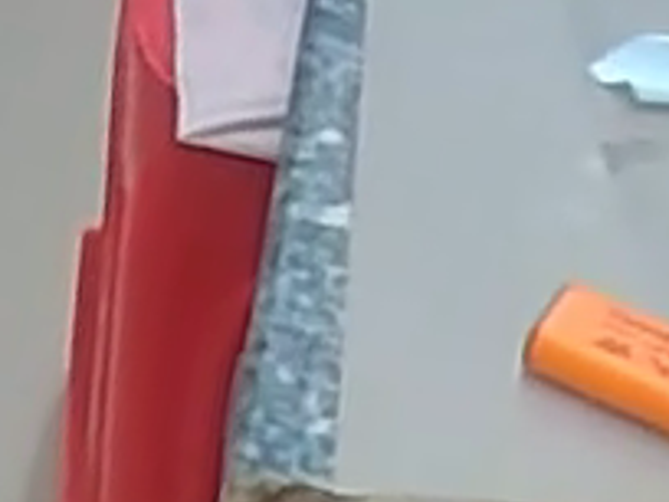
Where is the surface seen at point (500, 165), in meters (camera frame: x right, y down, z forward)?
(0.044, -0.023, 0.509)

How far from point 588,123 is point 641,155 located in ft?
0.074

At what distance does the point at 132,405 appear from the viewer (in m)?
1.138

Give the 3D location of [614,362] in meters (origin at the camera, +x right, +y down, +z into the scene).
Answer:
(0.062, 0.025, 0.427)

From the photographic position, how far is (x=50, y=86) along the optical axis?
187.5 cm

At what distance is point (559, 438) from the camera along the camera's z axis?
1.413 ft

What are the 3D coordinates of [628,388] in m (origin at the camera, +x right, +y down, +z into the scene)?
(0.065, 0.031, 0.426)

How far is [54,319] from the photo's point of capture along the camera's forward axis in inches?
76.83

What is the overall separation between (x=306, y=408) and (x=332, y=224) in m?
0.060

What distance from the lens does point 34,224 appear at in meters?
1.996

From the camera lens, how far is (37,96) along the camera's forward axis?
1.882 metres

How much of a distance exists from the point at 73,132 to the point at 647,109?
140.4 cm

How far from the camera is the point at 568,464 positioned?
427 mm

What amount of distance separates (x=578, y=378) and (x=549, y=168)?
0.083 m

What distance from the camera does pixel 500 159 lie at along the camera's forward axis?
0.513 meters

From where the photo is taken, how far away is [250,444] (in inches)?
16.55
